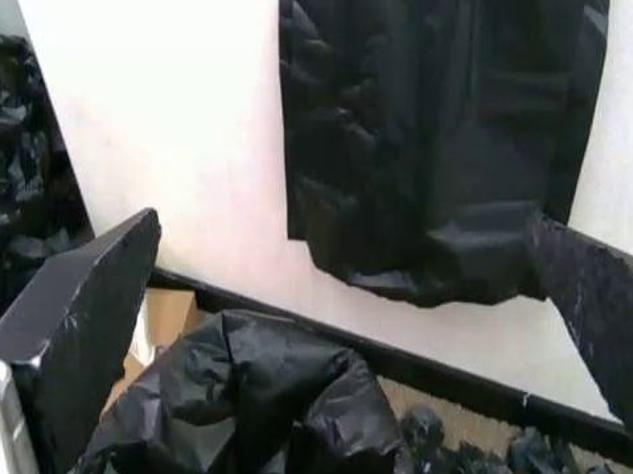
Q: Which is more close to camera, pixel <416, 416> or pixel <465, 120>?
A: pixel <465, 120>
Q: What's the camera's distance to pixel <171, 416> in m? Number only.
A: 0.354
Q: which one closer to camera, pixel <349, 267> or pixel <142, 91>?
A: pixel <349, 267>
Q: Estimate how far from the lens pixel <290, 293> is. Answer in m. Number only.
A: 0.697
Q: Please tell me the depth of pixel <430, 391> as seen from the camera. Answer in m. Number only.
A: 0.669
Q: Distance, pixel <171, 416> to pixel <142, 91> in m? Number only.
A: 0.398
